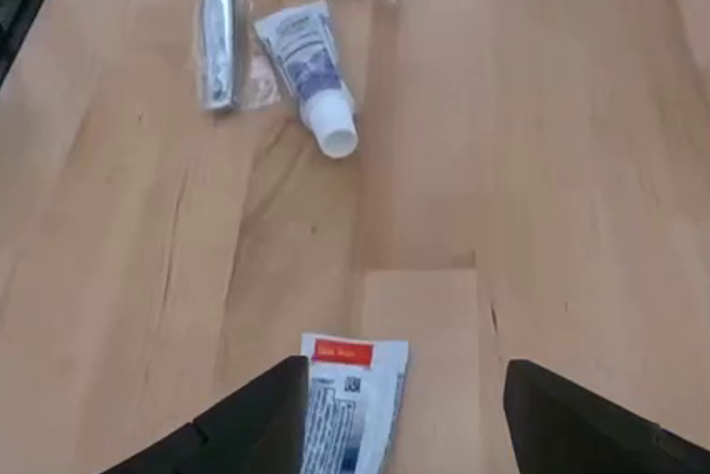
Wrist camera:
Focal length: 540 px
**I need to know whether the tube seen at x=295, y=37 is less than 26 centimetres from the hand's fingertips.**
Yep

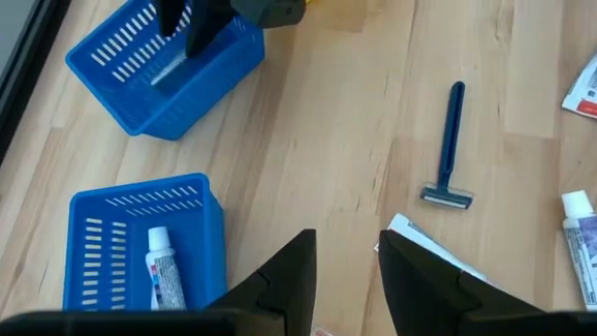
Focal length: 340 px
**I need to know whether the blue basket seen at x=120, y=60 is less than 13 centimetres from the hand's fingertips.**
Nope

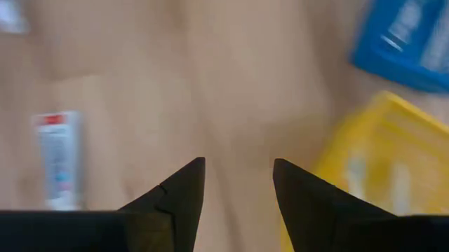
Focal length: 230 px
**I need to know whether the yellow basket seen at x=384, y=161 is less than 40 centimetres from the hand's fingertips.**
Yep

